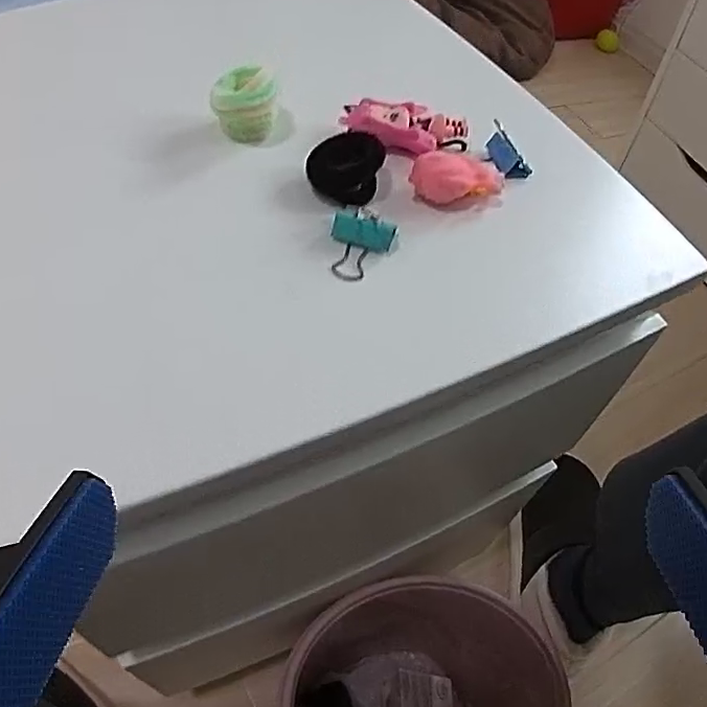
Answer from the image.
Vertical direction of the teal binder clip @ <363, 237> from the green cup in the frame: down
The blue clip @ <509, 154> is placed, relative to the green cup, to the right in this shot.
Taking the teal binder clip @ <363, 237> as reference, the green cup appears on the left side in the photo.
